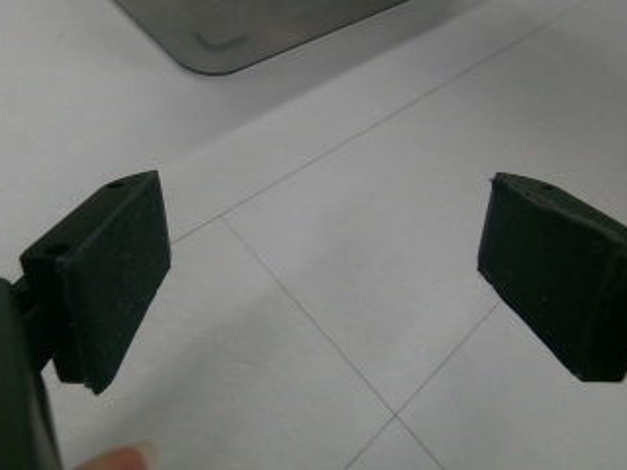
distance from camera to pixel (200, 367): 0.131 m
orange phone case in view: no
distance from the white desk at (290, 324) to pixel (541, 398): 0.089 m
